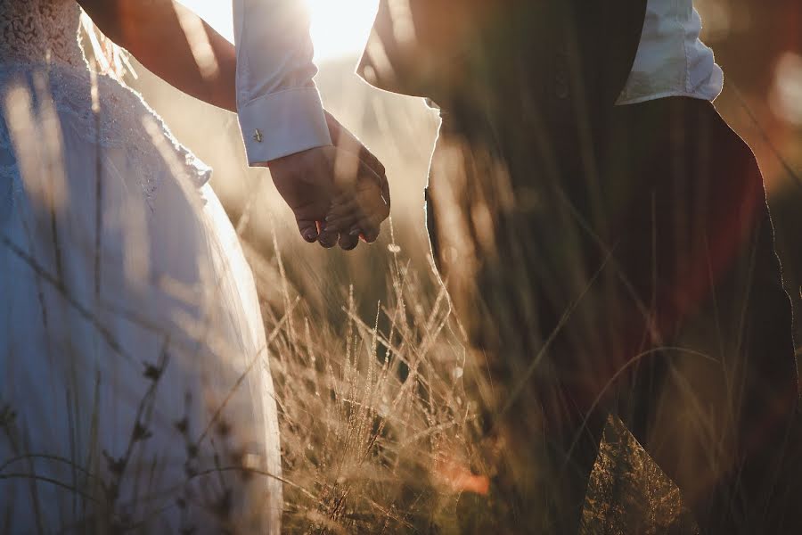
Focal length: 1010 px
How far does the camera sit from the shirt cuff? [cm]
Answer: 125
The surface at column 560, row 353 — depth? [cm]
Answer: 134
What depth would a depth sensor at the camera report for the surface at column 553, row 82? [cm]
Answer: 128
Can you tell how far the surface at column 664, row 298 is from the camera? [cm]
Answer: 127
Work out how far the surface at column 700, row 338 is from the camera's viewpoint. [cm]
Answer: 125
